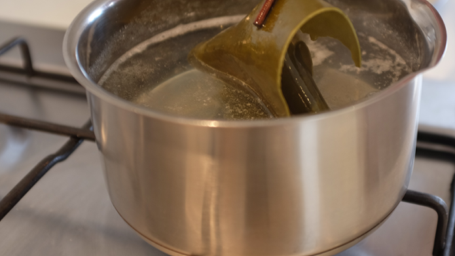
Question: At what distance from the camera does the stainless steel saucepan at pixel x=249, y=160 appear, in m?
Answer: I'd estimate 0.356 meters.

